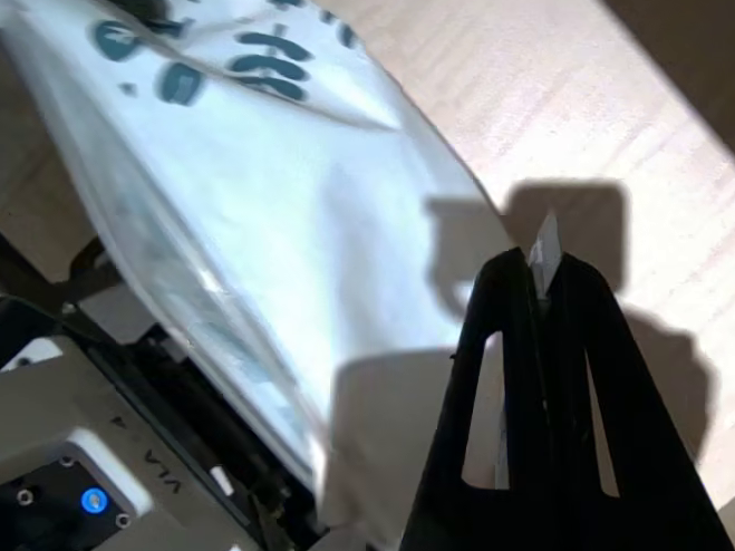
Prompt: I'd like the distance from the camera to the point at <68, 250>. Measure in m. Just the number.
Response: 1.280

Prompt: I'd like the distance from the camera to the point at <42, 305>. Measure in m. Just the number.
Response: 0.505

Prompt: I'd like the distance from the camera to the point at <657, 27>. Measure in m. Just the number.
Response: 0.299

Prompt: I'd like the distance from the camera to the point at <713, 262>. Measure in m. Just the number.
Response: 0.299

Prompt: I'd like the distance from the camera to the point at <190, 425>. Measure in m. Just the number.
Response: 0.563

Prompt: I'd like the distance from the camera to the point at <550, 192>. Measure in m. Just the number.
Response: 0.313

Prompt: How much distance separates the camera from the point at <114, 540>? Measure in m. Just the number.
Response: 0.387

